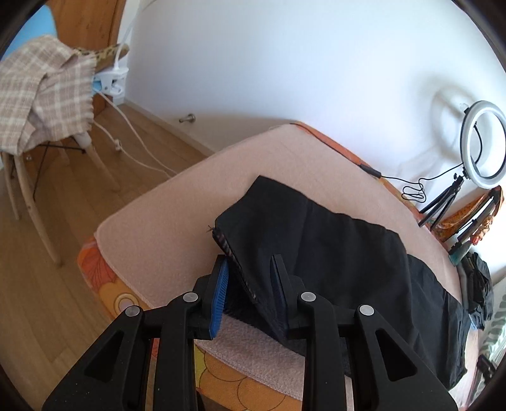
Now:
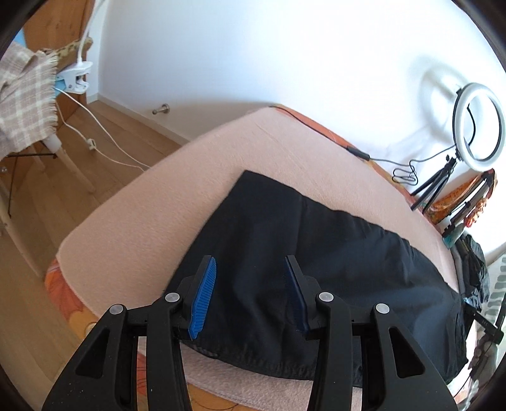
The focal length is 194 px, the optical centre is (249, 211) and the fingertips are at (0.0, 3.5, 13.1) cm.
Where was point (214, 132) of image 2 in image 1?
[238, 145]
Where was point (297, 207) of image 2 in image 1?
[303, 209]
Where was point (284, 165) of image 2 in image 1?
[302, 177]
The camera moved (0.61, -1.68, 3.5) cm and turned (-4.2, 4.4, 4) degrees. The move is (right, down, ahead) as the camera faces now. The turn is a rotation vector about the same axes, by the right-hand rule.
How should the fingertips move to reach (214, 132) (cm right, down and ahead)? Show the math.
Same point in image 1: (238, 145)
Lens distortion: small
Corrected for the turn = (238, 145) rotated by (4.2, -4.4, -4) degrees = (217, 130)
Parallax in x = 217 - 214 = 3 px, too small to triangulate
Depth ≈ 28.5 cm
Right of the camera ≈ -5.6 cm
Down from the camera ≈ -12.3 cm
Offset = (right, down, depth) - fingertips = (-5.6, -12.3, 28.5) - (0.0, 3.5, 13.1) = (-5.6, -15.8, 15.4) cm
Between the fingers? no
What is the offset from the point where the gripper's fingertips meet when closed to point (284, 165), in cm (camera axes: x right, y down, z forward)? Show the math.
Same point in image 1: (302, 177)
Lens distortion: small
Corrected for the turn = (302, 177) rotated by (4.2, -4.4, -4) degrees = (284, 160)
Parallax in y = 160 - 165 = -5 px, too small to triangulate
Depth ≈ 28.5 cm
Right of the camera ≈ 5.3 cm
Down from the camera ≈ -6.9 cm
Offset = (right, down, depth) - fingertips = (5.3, -6.9, 28.5) - (0.0, 3.5, 13.1) = (5.3, -10.4, 15.4) cm
Between the fingers? no
